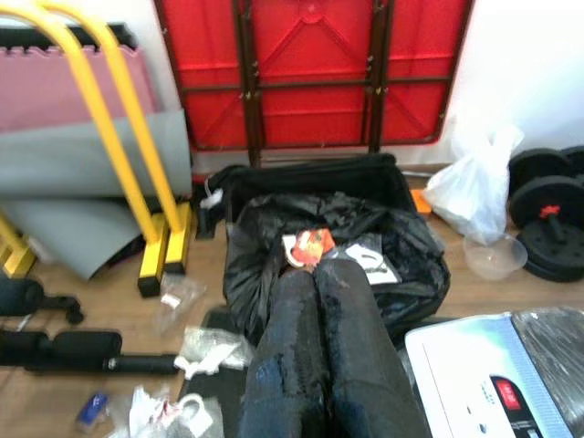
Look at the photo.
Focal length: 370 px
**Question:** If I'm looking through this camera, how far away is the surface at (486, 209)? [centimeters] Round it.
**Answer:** ~112 cm

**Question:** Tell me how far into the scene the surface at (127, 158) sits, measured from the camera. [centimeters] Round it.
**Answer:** ~101 cm

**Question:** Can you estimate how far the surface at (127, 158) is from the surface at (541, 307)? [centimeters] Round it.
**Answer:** ~118 cm

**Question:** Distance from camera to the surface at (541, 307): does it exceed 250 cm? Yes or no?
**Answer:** no

